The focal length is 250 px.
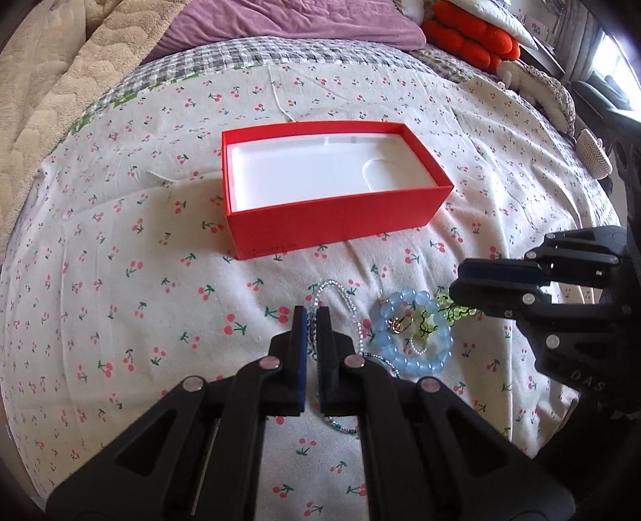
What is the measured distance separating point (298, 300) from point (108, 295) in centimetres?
16.2

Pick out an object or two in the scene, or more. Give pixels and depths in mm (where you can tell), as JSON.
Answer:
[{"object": "cherry bedspread", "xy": [119, 280], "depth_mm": 160}, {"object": "pale blue bead bracelet", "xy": [416, 360]}, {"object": "open red box", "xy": [341, 216], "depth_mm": 170}, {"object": "clear bead necklace", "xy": [341, 296]}]

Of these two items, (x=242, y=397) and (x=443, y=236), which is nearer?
(x=242, y=397)

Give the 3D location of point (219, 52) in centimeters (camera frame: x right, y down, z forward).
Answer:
(-15.6, -34.3, 29.9)

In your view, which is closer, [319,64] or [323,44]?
[319,64]

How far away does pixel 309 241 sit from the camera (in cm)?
18.8

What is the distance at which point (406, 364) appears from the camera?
6.22 inches

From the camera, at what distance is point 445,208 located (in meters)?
0.235

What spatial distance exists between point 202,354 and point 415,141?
25.5 centimetres

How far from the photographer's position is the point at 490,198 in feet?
0.737

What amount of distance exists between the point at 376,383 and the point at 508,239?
272mm

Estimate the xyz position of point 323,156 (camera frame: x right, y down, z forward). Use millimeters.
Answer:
(11, -82, 200)

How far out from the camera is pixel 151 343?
0.142 metres

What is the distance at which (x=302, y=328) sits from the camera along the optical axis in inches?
3.98

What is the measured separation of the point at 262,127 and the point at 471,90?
521mm

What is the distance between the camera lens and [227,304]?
160 millimetres

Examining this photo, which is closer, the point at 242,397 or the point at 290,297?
the point at 242,397

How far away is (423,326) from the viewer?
0.570 feet
